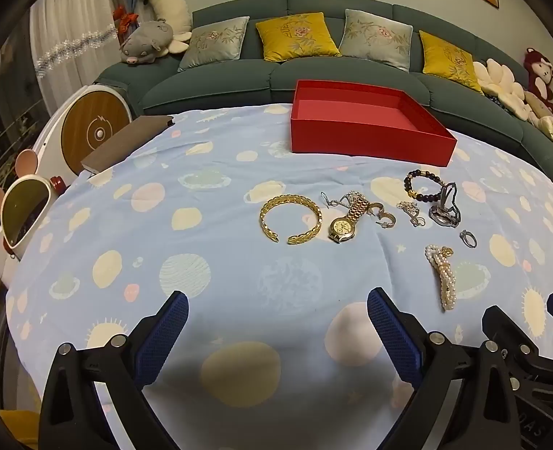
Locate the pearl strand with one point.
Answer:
[444, 276]

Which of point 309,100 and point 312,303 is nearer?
point 312,303

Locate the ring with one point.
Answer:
(467, 238)

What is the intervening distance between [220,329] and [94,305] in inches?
5.65

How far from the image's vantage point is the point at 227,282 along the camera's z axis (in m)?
0.176

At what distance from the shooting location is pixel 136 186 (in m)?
0.281

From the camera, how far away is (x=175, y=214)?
233 mm

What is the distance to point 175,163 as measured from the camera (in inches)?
12.08

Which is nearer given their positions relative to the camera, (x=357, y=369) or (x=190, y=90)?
(x=357, y=369)

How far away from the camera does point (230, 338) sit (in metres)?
0.145

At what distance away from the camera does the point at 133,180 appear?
292 mm

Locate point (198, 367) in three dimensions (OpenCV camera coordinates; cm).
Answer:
(-5.6, 10.1, 12.9)

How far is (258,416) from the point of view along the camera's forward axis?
4.16 inches

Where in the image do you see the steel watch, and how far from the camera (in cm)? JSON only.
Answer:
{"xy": [445, 210], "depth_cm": 20.1}

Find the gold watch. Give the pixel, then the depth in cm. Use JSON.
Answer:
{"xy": [345, 223], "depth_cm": 20.1}

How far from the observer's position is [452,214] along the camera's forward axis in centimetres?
20.4

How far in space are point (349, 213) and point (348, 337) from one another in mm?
116

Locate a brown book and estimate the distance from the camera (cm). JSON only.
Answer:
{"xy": [128, 141], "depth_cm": 37.5}

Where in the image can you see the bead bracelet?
[425, 186]

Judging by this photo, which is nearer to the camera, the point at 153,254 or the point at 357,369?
the point at 357,369

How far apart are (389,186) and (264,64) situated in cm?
99.9

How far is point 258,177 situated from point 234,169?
4.0 centimetres

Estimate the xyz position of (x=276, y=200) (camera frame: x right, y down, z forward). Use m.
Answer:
(0.000, -0.025, 0.233)
